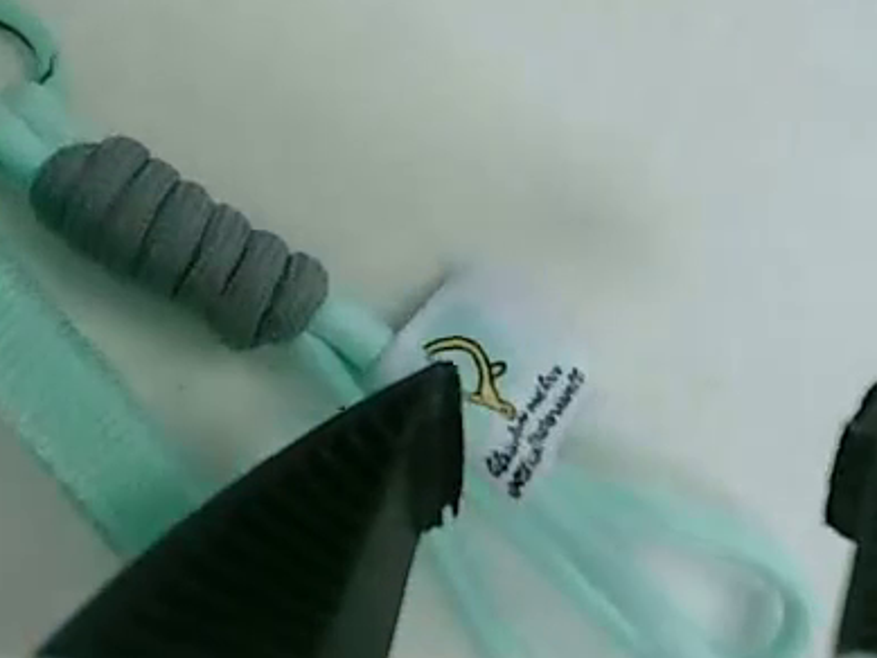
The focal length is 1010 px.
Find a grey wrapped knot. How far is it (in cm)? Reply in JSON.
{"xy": [176, 233], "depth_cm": 15.4}
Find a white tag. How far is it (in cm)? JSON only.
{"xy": [512, 390], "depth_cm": 16.7}
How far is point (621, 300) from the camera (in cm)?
17.0
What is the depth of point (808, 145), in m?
0.177
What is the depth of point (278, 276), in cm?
15.7
